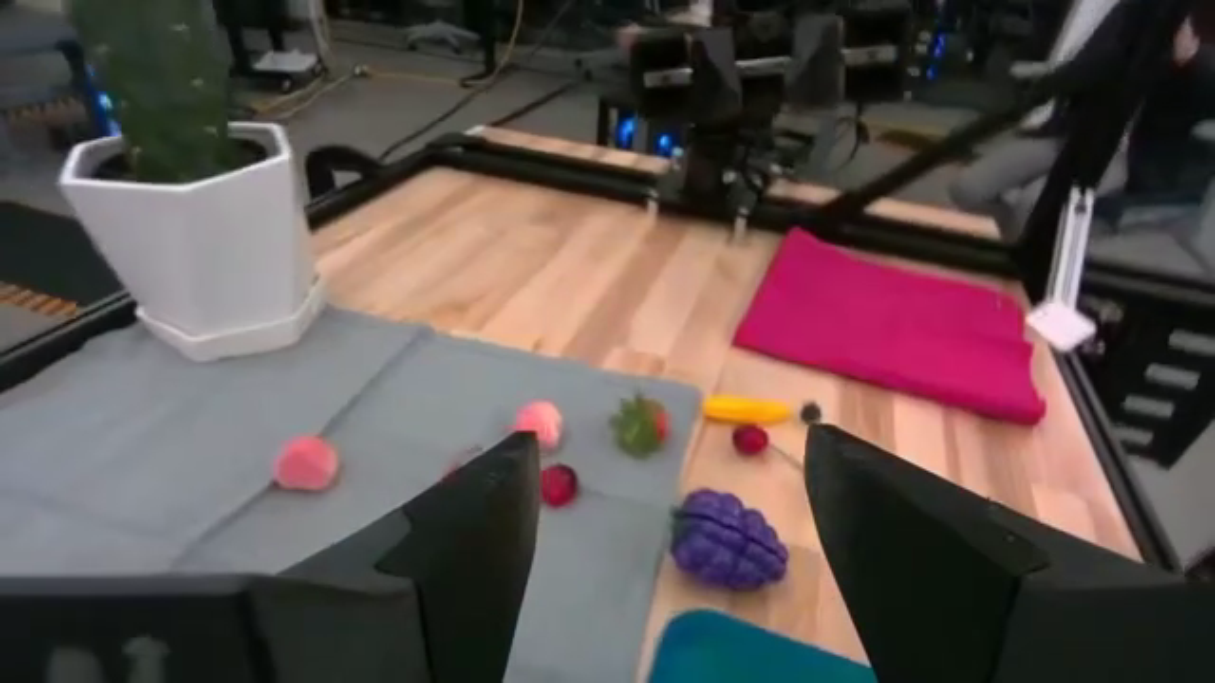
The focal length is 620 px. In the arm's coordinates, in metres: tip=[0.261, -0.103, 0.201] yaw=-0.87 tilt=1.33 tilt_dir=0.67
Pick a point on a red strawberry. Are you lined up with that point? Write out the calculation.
Red strawberry: pixel (559, 477)
Spot straight below the gripper: below the picture
Gap right in the picture: about -0.018 m
Gap up in the picture: about 0.182 m
Picture right, in the arm's axes = (cos(yaw), sin(yaw)) = (cos(-0.87), sin(-0.87)) = (0.645, -0.764)
Picture up, in the arm's axes = (-sin(yaw), cos(yaw)) = (0.764, 0.645)
Move = gap right * picture right + gap up * picture up = -0.018 * (0.645, -0.764) + 0.182 * (0.764, 0.645) = (0.127, 0.131) m
Goal = tip + move = (0.261, -0.103) + (0.127, 0.131) = (0.388, 0.028) m
Distance to move = sqrt(0.127^2 + 0.131^2) = 0.182 m
Lined up (within 0.02 m)? 0.182 >= 0.02, so no
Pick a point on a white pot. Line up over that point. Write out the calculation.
White pot: pixel (204, 247)
Spot straight below the gripper: below the picture
Gap right in the picture: about -0.266 m
Gap up in the picture: about 0.288 m
Picture right, in the arm's axes = (cos(yaw), sin(yaw)) = (cos(-0.87), sin(-0.87)) = (0.645, -0.764)
Picture up, in the arm's axes = (-sin(yaw), cos(yaw)) = (0.764, 0.645)
Move = gap right * picture right + gap up * picture up = -0.266 * (0.645, -0.764) + 0.288 * (0.764, 0.645) = (0.048, 0.389) m
Goal = tip + move = (0.261, -0.103) + (0.048, 0.389) = (0.309, 0.286) m
Distance to move = sqrt(0.048^2 + 0.389^2) = 0.392 m
Lined up before the move (within 0.02 m)? 0.392 >= 0.02, so no
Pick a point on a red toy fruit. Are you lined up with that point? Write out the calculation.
Red toy fruit: pixel (748, 433)
Spot straight below the gripper: below the picture
Gap right in the picture: about 0.106 m
Gap up in the picture: about 0.233 m
Picture right, in the arm's axes = (cos(yaw), sin(yaw)) = (cos(-0.87), sin(-0.87)) = (0.645, -0.764)
Picture up, in the arm's axes = (-sin(yaw), cos(yaw)) = (0.764, 0.645)
Move = gap right * picture right + gap up * picture up = 0.106 * (0.645, -0.764) + 0.233 * (0.764, 0.645) = (0.246, 0.069) m
Goal = tip + move = (0.261, -0.103) + (0.246, 0.069) = (0.507, -0.034) m
Distance to move = sqrt(0.246^2 + 0.069^2) = 0.255 m
Lined up (within 0.02 m)? 0.255 >= 0.02, so no
